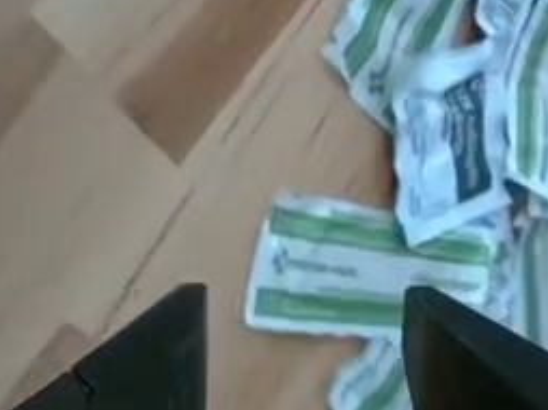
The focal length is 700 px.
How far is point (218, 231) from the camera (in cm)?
16.0
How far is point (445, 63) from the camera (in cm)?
19.9
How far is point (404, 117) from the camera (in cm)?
19.1
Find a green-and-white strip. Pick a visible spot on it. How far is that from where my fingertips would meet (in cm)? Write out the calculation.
Where the fingertips would meet: at (307, 322), depth ≈ 11.0 cm
Green-and-white strip: at (335, 266), depth ≈ 18.2 cm
Ahead = object depth - fingertip depth = 18.2 - 11.0 = 7.2 cm
Right of the fingertips ≈ 1.4 cm
Down from the fingertips ≈ -0.2 cm
Distance = √(ahead² + right² + down²) = √(7.2² + 1.4² + (-0.2)²) = 7.3 cm
